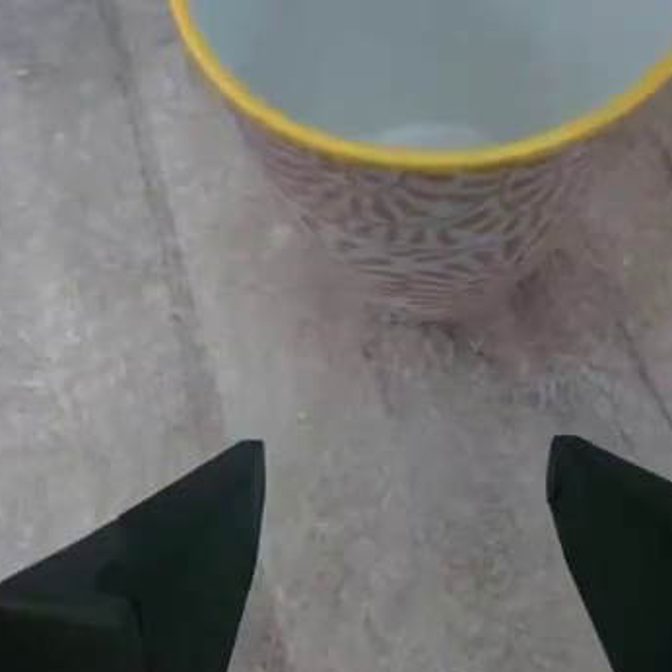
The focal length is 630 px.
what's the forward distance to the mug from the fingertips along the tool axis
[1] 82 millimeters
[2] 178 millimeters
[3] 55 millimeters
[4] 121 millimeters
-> [4] 121 millimeters
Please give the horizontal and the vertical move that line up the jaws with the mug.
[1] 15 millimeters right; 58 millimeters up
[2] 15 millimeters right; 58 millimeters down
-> [1] 15 millimeters right; 58 millimeters up
